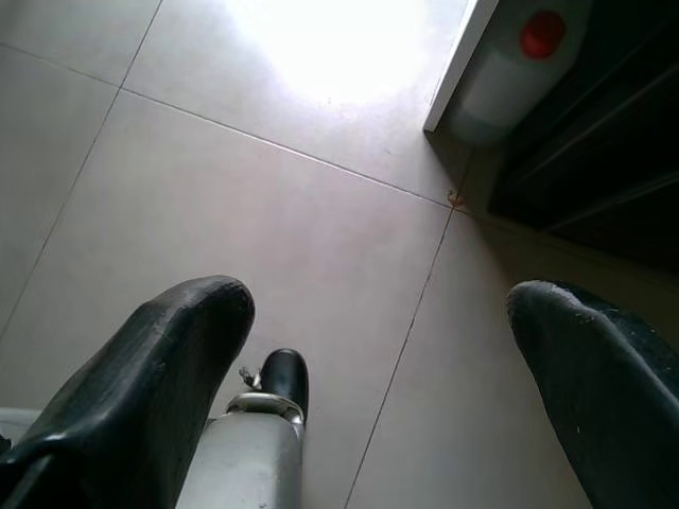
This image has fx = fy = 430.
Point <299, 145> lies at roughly 69 centimetres from the camera.
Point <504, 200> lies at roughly 63 centimetres from the camera.
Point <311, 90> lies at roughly 70 centimetres from the camera.
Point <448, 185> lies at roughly 68 centimetres from the camera.
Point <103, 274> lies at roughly 67 centimetres from the camera.
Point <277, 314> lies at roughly 66 centimetres from the camera.
